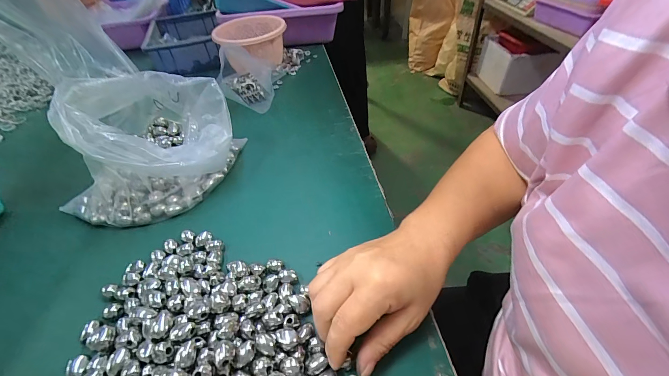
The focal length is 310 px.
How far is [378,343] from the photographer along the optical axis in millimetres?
228

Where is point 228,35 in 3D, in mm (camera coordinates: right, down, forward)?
(-224, -321, 644)

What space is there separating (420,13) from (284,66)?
4.295 feet

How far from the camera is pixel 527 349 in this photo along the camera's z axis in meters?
0.220

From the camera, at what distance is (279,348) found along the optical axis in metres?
0.244

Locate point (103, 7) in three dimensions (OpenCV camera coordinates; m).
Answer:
(-0.727, -0.570, 0.964)

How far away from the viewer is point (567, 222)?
0.635 feet

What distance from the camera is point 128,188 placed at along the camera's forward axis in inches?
15.33

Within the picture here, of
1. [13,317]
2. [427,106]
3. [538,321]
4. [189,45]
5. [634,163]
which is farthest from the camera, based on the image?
[427,106]

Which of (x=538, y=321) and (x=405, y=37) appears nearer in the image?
(x=538, y=321)

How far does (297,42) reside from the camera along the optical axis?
0.768 metres

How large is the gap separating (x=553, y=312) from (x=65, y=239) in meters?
0.496

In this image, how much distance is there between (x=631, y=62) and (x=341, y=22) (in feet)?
2.104

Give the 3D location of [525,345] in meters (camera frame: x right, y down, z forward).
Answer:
(0.139, 0.115, 0.223)

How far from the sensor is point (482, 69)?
1453mm

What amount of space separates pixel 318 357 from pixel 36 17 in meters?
0.761

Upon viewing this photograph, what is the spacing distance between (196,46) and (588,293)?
776mm

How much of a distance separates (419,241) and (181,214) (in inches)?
11.53

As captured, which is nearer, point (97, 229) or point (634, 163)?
point (634, 163)

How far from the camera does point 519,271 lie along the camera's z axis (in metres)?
0.230

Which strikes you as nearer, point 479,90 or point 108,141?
point 108,141

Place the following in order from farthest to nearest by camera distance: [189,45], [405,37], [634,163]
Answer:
[405,37]
[189,45]
[634,163]

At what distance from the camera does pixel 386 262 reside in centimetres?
22.6
